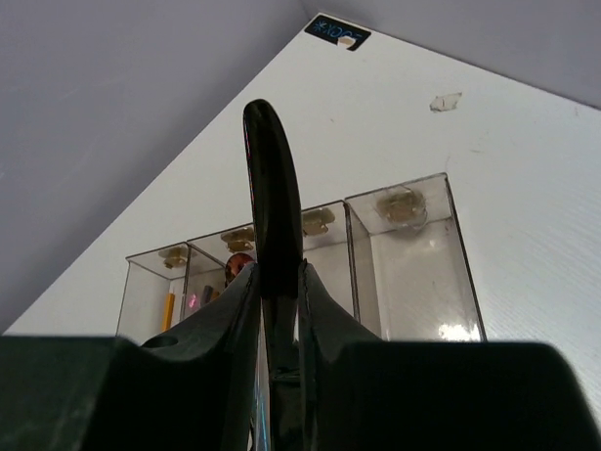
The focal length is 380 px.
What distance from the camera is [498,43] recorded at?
1.145 ft

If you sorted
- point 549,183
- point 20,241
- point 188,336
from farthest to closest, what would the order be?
point 20,241 → point 549,183 → point 188,336

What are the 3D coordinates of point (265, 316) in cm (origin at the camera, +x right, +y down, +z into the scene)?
(-1.3, 3.4, 14.1)

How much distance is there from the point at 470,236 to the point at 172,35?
1.414 feet

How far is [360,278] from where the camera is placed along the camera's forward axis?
1.007 ft

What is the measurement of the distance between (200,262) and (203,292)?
2.9cm

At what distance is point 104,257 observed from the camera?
1.688 ft

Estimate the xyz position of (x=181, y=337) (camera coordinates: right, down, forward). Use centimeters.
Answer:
(-2.4, 2.3, 7.7)

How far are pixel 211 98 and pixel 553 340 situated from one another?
50.7 cm

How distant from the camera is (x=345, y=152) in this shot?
415 millimetres

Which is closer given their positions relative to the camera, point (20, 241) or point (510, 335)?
point (510, 335)

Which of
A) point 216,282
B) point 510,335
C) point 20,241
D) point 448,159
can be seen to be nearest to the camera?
point 510,335

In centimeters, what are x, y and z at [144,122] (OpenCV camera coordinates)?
(-21.7, -14.2, 52.7)

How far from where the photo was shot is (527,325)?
0.894 ft

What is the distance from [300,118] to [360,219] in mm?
193

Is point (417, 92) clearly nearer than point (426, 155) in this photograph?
No

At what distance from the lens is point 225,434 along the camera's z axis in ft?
0.230

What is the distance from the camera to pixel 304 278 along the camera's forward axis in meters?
0.122

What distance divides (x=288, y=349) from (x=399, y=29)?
0.423 meters

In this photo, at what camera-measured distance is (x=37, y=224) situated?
51.8 cm

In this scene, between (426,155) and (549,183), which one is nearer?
(549,183)

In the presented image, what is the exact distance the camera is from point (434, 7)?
1.233 feet

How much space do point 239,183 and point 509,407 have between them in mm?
447
